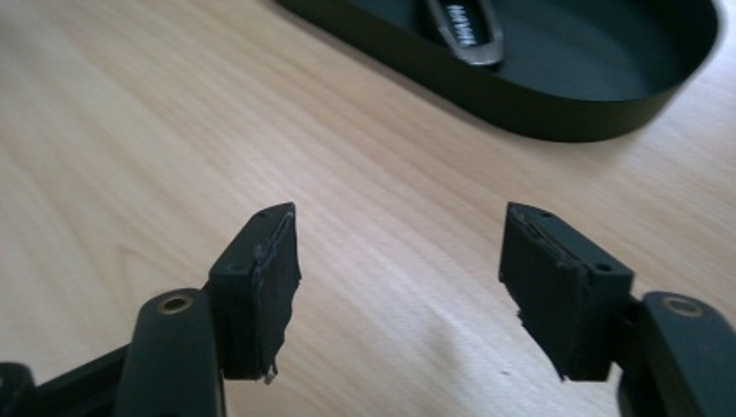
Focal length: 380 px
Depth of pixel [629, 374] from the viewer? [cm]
Approx. 6.6 cm
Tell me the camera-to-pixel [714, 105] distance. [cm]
Approx. 20.3 cm
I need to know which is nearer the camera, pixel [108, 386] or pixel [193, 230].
Pixel [108, 386]
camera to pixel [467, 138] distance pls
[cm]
Approx. 19.5 cm
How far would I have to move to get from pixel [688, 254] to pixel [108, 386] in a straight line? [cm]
Approx. 20.9 cm
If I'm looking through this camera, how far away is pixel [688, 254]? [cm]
Approx. 16.3 cm
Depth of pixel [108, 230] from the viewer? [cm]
Approx. 17.3 cm
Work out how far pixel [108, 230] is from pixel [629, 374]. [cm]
Approx. 19.8 cm
